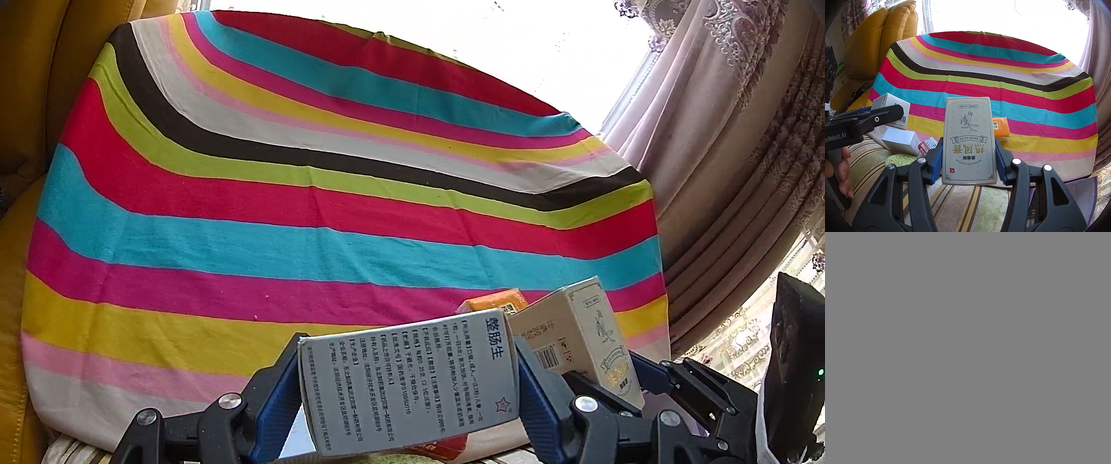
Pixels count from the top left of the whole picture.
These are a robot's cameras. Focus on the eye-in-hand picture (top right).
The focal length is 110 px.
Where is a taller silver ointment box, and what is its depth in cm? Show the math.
Position in the image: (968, 140)
Endpoints: (943, 141), (994, 141)
Span in pixels = 994 - 943 = 51 px
Real span ≈ 5.0 cm
Depth = focal length · real span / span in pixels = 110 · 5.0 / 51 = 10.8 cm
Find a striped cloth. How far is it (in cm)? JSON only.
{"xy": [1021, 93], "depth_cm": 35.0}
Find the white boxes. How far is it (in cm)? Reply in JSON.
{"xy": [900, 140], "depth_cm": 18.3}
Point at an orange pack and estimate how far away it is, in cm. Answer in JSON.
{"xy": [1001, 128], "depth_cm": 22.3}
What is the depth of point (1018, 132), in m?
0.248
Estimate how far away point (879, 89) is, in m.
0.309
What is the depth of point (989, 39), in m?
0.489
